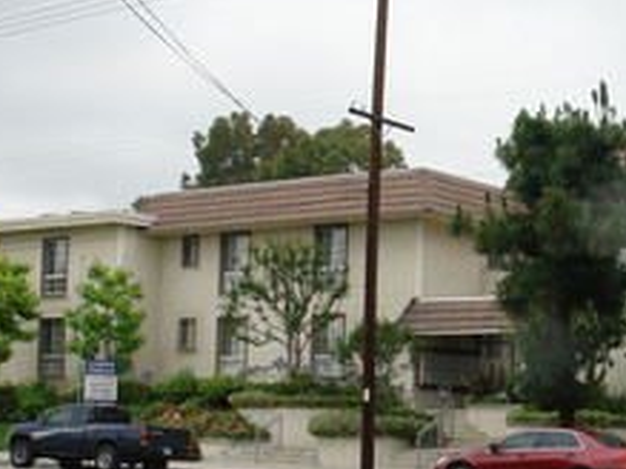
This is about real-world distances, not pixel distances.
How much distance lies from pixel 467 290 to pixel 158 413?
9.27m

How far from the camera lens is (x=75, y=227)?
46.1 metres

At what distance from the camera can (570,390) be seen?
2797 centimetres

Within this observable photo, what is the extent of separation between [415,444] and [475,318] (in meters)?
4.20

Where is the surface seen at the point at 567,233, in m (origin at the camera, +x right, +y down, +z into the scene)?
(4.80, -0.03, 26.46)

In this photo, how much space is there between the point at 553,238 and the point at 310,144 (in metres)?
40.7

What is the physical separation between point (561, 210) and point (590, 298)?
2.56m

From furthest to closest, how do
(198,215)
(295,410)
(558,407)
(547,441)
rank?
(198,215), (295,410), (558,407), (547,441)

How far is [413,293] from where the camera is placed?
127ft

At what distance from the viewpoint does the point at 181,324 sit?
1766 inches

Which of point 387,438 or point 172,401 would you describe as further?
point 172,401

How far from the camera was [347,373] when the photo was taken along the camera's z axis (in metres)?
36.9

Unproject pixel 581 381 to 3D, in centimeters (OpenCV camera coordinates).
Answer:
(564, 311, 2937)

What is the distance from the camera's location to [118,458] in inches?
1212

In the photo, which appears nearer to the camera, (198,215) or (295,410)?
(295,410)

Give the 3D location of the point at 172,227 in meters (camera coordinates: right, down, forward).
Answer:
(-4.21, -0.22, 44.30)

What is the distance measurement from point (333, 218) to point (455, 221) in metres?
12.7

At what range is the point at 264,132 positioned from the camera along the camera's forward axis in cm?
7229

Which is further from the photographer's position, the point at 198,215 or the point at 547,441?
the point at 198,215

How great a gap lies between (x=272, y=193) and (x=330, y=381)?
288 inches

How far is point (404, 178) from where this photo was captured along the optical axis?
127 feet

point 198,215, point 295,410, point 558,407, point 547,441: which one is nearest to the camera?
point 547,441

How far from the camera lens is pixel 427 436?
33754 millimetres
